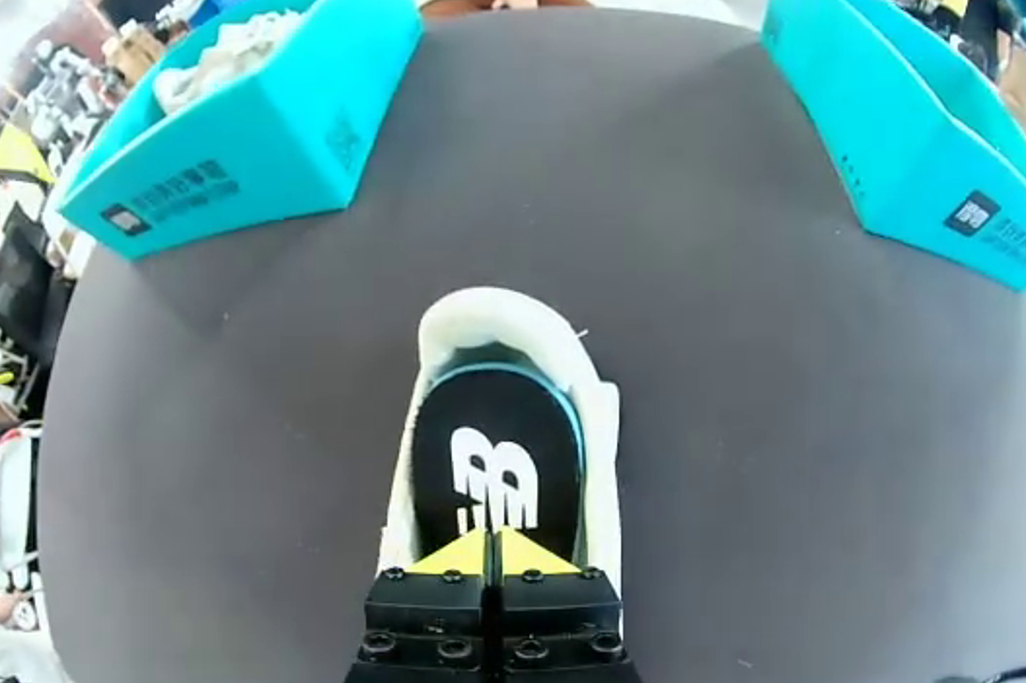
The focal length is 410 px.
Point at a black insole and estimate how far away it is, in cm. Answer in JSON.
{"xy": [495, 446], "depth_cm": 12.6}
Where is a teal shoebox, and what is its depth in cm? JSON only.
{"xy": [269, 148], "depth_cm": 21.3}
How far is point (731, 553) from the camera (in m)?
0.18
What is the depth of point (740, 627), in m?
0.17
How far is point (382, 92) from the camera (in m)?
0.30
